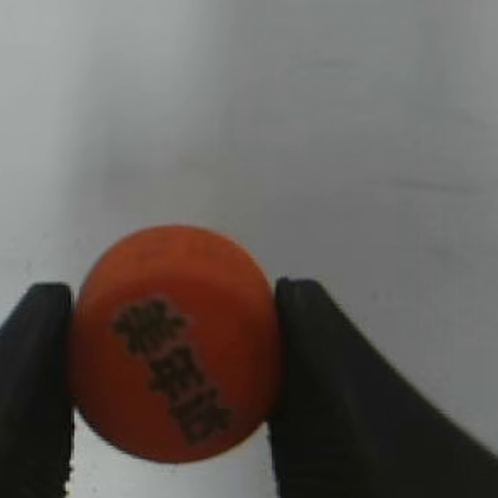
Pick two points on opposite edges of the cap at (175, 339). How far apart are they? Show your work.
True size ≈ 3.3 cm
Edge pixels: (175, 225), (175, 463)
Size in the image = 463 − 225 = 238 px
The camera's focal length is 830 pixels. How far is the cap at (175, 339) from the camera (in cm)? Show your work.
Distance = focal length × true size / size in the image = 830 × 3.3 / 238 = 11.5 cm
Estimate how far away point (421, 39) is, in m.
0.147
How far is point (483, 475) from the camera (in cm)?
7.3
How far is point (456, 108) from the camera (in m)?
0.147
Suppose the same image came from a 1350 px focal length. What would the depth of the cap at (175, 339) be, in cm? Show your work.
Distance = focal length × true size / size in the image = 1350 × 3.3 / 238 = 18.7 cm
